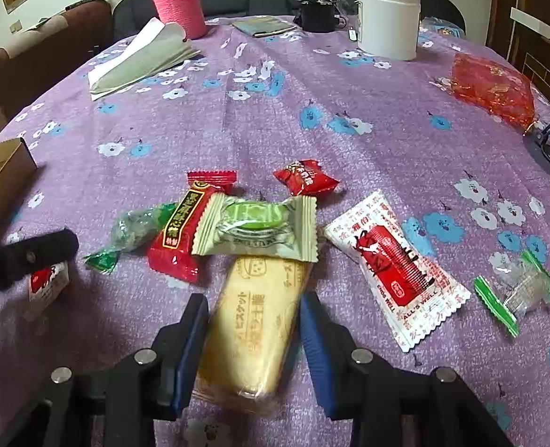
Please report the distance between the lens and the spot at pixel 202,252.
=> 0.128 m
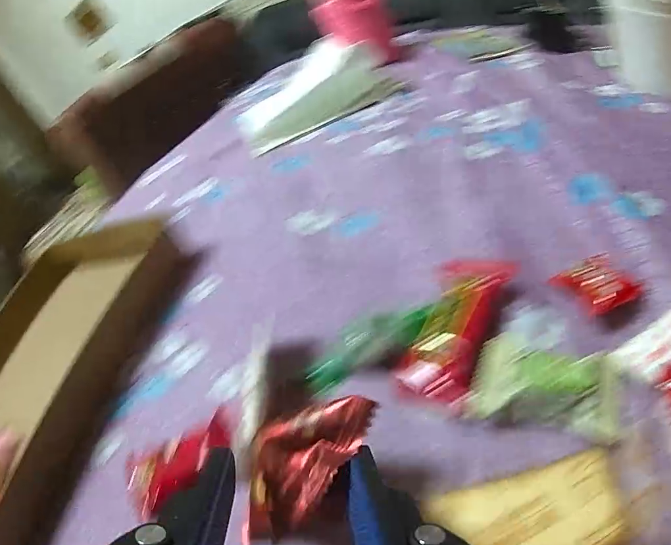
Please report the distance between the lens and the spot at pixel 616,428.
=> 0.113 m
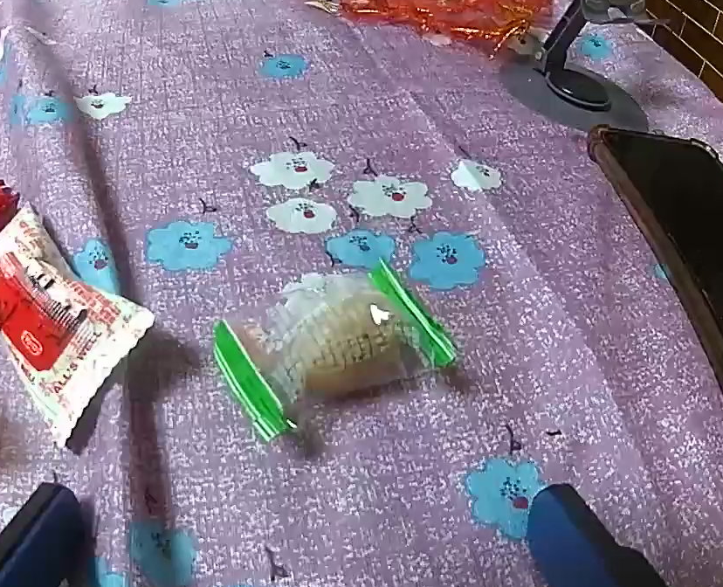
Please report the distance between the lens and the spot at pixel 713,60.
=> 0.739 m
